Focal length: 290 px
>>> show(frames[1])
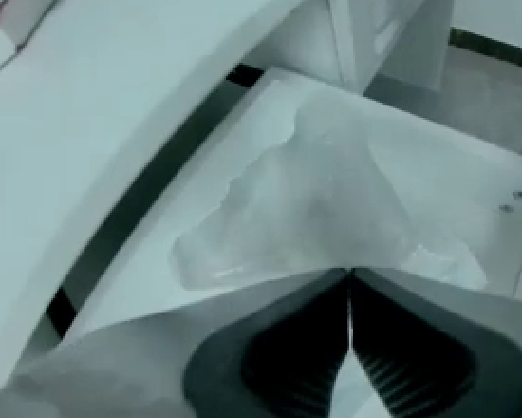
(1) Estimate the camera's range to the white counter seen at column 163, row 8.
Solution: Somewhere near 5.7 inches.
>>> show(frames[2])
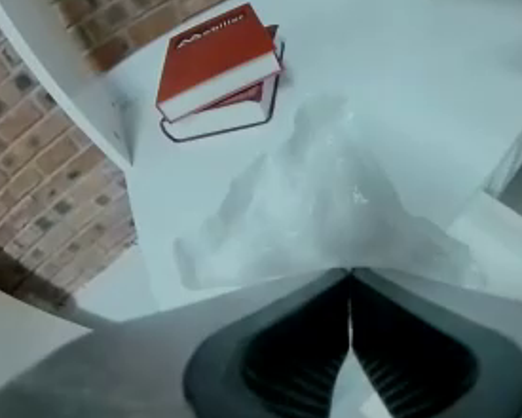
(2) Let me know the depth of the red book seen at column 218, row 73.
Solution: About 12.7 inches from the camera.
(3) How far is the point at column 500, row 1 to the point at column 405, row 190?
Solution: It's about 17.6 inches.
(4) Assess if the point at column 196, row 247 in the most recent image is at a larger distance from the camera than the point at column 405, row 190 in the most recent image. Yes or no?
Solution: yes
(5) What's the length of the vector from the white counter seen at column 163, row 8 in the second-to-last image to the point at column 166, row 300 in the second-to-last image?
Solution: roughly 7.7 inches
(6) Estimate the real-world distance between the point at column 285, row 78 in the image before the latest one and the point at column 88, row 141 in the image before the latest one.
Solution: 7.2 inches or so.
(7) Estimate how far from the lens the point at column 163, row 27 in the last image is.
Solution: Around 21.9 inches.
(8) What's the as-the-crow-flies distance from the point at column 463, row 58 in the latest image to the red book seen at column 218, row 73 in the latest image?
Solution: It's about 12.7 inches.
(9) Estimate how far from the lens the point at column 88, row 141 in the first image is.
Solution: I'd estimate 4.7 inches.
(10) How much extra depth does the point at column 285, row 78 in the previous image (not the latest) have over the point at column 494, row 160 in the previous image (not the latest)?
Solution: Around 3.2 inches deeper.
